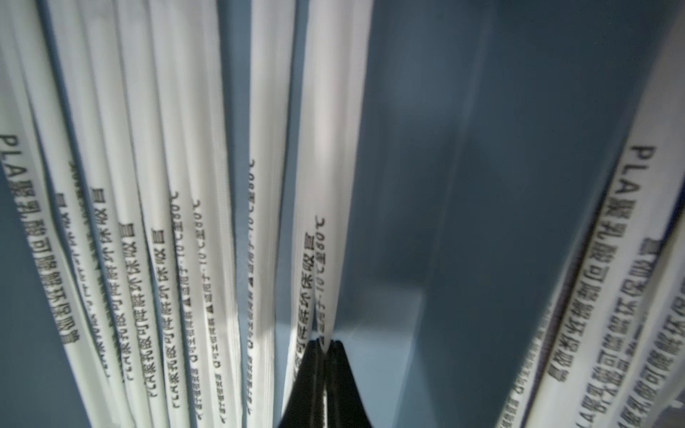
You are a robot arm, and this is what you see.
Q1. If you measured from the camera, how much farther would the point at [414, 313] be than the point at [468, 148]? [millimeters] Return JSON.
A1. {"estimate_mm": 24}

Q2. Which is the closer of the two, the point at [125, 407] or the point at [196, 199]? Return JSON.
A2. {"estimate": "point at [196, 199]"}

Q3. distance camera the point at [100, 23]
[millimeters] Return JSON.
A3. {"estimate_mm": 71}

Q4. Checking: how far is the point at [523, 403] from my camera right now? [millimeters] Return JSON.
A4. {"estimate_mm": 103}

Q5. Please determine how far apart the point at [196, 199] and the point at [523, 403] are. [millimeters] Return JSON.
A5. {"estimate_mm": 155}

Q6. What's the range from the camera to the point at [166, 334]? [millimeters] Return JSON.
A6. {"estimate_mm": 106}

